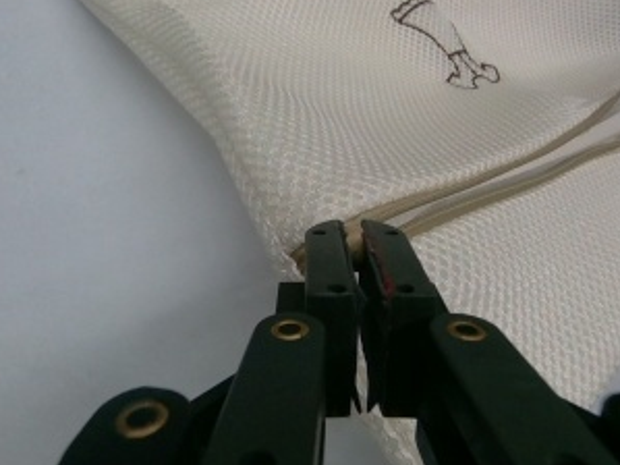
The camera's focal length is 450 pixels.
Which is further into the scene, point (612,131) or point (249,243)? point (612,131)
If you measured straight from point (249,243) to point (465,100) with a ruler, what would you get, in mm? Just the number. 149
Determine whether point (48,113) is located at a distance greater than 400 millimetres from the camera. No
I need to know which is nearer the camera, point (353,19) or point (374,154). point (374,154)
